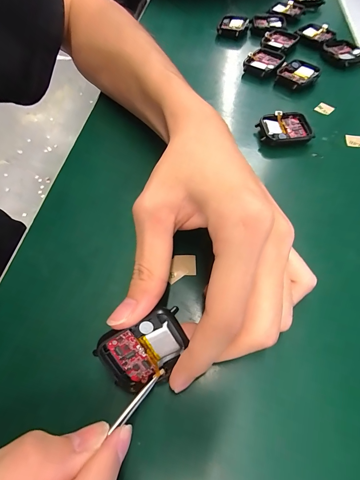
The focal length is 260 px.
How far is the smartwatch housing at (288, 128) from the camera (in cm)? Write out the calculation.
Endpoints: (255, 127), (309, 123)
Physical size ~ 5.0 cm
Size in pixels = sqrt((309 - 255)**2 + (127 - 123)**2) = 54 px
Distance from the camera = focal length * physical size / size in pixels = 260 * 5.0 / 54 = 24.1 cm
